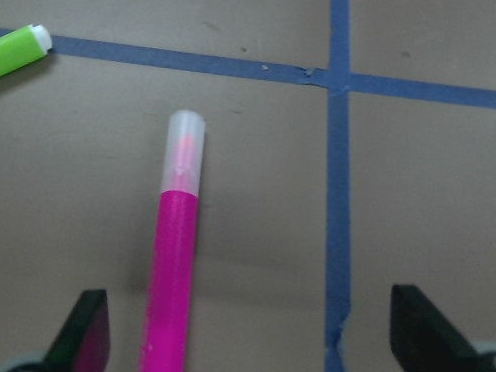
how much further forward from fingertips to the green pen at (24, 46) 5.8 cm
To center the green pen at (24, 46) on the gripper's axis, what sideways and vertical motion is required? 9.6 cm left and 9.0 cm up
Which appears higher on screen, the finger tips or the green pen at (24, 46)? the green pen at (24, 46)
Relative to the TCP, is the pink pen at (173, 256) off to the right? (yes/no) no
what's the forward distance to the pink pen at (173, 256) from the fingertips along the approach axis 1.5 cm
